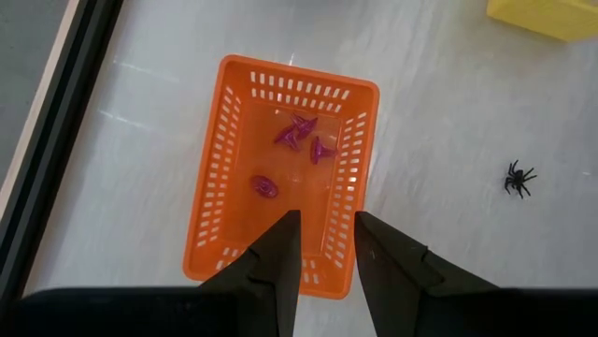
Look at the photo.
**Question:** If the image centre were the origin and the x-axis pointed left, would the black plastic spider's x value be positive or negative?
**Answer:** negative

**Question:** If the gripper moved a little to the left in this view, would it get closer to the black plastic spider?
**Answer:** no

